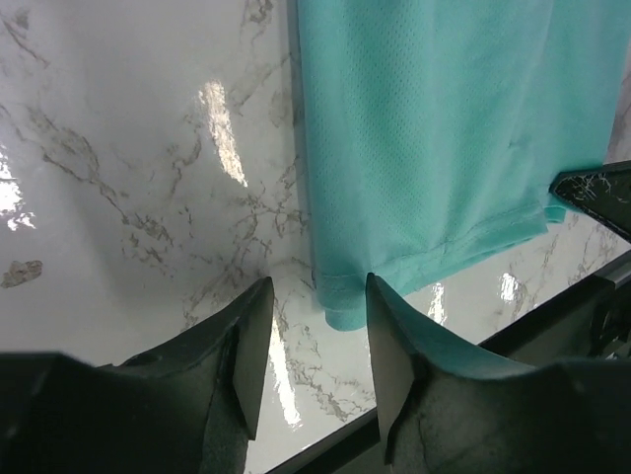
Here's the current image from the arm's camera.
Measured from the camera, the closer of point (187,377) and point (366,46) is point (187,377).
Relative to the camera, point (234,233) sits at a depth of 13.8 centimeters.
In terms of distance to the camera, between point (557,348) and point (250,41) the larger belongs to point (557,348).
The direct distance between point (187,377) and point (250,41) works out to 10.1 centimeters.
